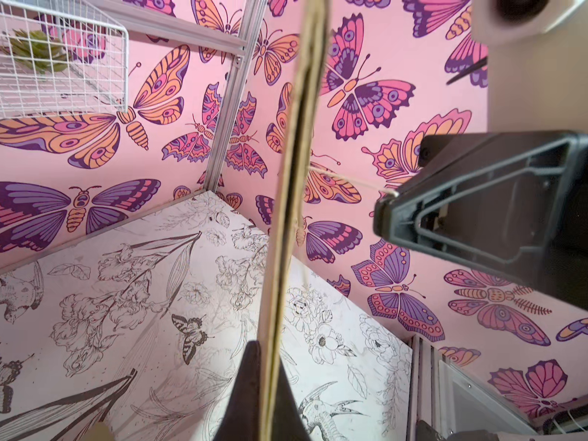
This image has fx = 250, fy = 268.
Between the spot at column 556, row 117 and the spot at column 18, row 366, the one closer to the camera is the spot at column 556, row 117.
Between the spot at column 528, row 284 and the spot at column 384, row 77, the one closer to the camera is the spot at column 528, row 284.
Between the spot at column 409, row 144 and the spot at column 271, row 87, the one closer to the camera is the spot at column 409, row 144.
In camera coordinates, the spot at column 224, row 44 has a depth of 545 mm.
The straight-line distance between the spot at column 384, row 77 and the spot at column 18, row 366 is 769 mm.
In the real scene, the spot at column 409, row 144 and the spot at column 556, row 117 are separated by 450 mm, point to point.
